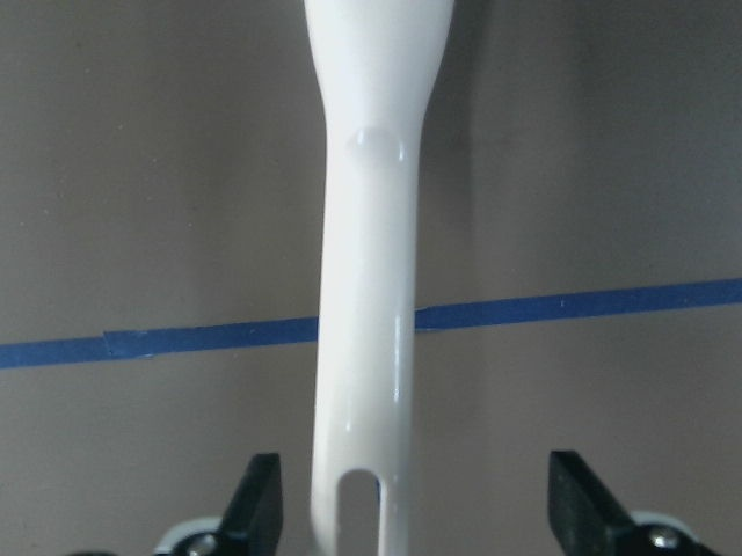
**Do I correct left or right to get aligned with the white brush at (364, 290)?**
Left

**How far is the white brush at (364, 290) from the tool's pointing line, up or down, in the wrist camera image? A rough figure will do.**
Up by 59mm

